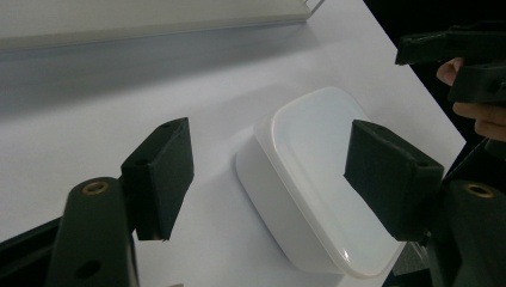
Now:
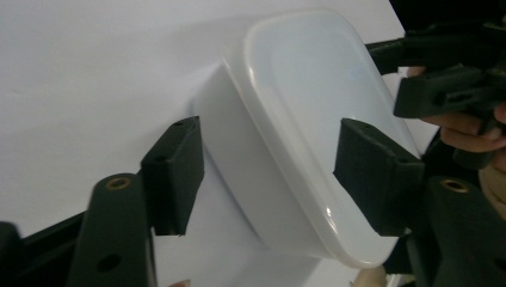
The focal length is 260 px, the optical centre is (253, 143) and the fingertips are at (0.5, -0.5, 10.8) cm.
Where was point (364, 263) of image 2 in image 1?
[367, 275]
